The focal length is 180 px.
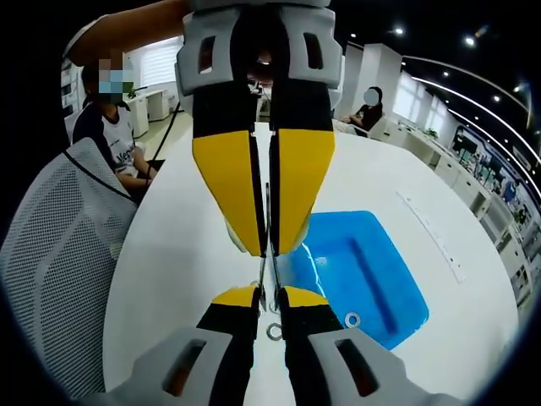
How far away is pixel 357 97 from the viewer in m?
3.278

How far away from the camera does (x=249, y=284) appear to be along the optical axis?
181mm

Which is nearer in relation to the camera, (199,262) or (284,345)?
(284,345)

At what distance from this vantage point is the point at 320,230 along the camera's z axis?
0.216 m

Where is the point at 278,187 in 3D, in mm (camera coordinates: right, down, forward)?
(2, -7, 61)

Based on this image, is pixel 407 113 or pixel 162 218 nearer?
pixel 162 218

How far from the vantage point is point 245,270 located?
0.194 meters

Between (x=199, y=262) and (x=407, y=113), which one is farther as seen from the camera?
(x=407, y=113)

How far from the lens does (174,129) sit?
2.620 m

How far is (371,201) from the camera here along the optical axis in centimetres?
33.4

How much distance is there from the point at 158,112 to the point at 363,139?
4070 mm

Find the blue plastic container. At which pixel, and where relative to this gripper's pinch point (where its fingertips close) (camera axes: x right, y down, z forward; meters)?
(379, 278), offset (0.133, 0.030, 0.060)

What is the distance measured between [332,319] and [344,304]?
0.129 m

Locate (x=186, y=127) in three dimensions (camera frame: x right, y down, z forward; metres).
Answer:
(-1.551, -1.432, 2.729)

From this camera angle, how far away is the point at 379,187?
0.388 meters

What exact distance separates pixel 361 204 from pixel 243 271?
0.256 meters

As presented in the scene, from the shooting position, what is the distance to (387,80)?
271.5 centimetres

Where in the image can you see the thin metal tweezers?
(262, 271)

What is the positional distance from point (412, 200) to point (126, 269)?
23.75 inches
